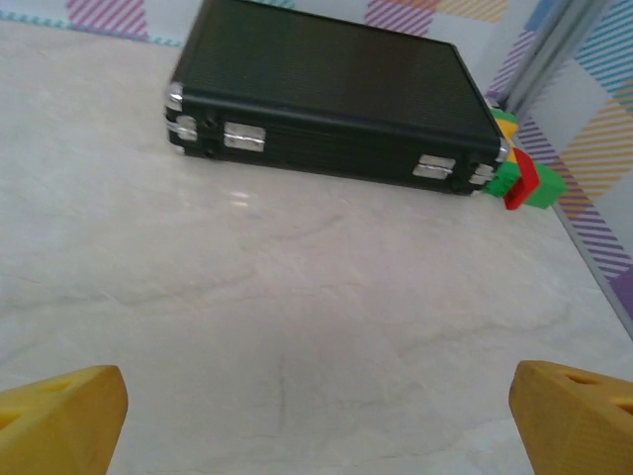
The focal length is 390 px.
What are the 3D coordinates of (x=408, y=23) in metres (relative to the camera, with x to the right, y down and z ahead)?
(0.125, -0.276, 0.495)

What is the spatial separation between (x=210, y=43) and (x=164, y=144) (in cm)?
10.0

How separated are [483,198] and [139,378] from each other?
13.69 inches

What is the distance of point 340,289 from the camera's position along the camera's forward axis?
0.959 ft

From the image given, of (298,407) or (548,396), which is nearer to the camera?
(548,396)

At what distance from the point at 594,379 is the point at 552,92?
574 mm

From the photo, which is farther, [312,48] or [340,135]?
[312,48]

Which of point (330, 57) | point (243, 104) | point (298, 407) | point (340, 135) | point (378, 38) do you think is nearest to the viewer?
point (298, 407)

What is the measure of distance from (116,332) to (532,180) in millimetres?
386

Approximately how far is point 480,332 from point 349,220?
13.7 cm

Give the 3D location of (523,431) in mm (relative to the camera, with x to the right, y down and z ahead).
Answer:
(49, 45, 89)

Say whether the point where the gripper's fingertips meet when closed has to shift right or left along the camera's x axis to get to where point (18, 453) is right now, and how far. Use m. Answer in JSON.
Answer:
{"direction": "left", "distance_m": 0.048}

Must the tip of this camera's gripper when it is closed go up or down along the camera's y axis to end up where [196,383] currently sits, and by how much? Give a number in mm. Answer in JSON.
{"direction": "down", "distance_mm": 51}

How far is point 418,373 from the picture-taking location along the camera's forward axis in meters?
0.263

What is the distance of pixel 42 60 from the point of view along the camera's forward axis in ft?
1.276

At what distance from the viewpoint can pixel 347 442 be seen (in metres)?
0.227

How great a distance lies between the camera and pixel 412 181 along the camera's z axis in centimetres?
36.7

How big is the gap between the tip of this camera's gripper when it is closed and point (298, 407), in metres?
0.156

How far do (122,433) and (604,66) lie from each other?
0.601m

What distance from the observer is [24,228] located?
26.9 centimetres

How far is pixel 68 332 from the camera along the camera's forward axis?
23.2cm

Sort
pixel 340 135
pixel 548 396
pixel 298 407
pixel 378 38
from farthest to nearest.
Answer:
1. pixel 378 38
2. pixel 340 135
3. pixel 298 407
4. pixel 548 396

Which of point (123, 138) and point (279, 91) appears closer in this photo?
point (279, 91)

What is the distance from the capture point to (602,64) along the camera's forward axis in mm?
461

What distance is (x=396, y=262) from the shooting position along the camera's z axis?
32.0cm

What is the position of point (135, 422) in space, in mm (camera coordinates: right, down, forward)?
(-96, 100, 211)

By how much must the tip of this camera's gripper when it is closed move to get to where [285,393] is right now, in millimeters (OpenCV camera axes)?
(-18, 59, 144)
